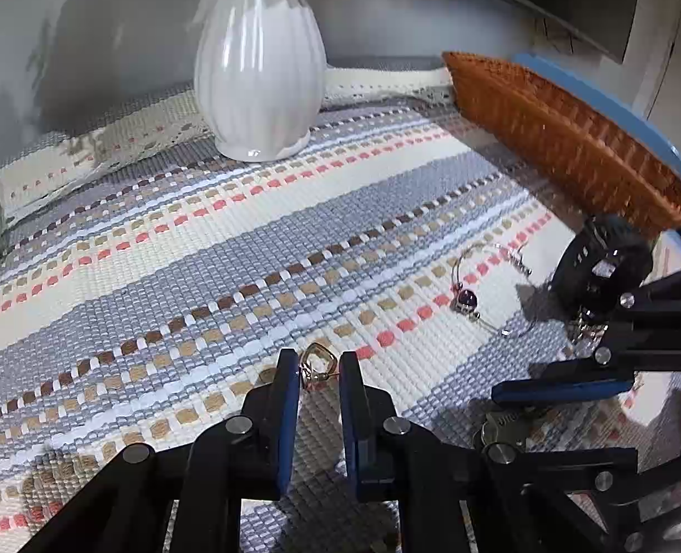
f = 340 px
Input: Camera distance of the spot at pixel (349, 294)?
Output: about 16.1 cm
Input: Report the depth value at the spot at pixel (278, 373).
Output: about 10.6 cm
Input: How much distance lies between the spot at pixel (314, 239) and the spot at pixel (268, 162), point to point?
Output: about 8.4 cm
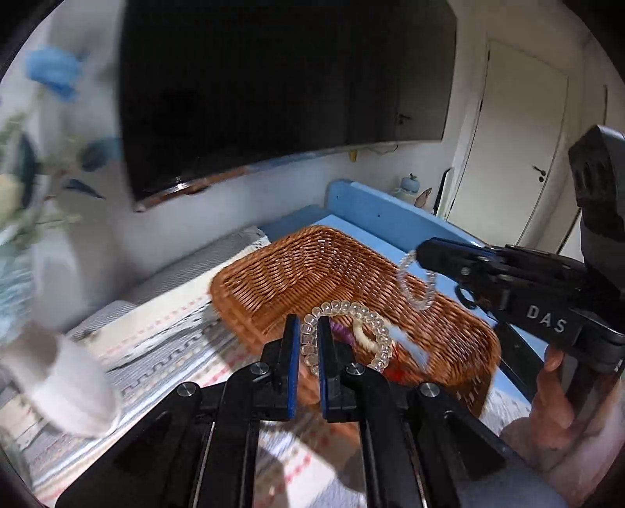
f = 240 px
Input: Camera distance of the spot at pixel (254, 303)?
Output: about 27.4 cm
Input: Report the depth value at the spot at pixel (310, 241).
Output: about 31.9 cm
Input: How much distance lies between the spot at pixel (167, 123) and the spot at pixel (310, 241), point to point?
Output: about 22.6 cm
